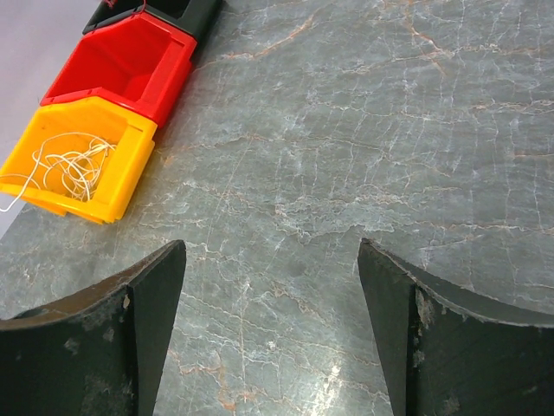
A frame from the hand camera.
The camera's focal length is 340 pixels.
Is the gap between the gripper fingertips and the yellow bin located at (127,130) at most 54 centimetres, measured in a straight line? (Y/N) Y
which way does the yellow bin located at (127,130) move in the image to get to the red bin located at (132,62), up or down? Up
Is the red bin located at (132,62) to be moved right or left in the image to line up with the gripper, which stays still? Right
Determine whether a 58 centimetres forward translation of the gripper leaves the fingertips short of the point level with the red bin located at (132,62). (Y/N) N
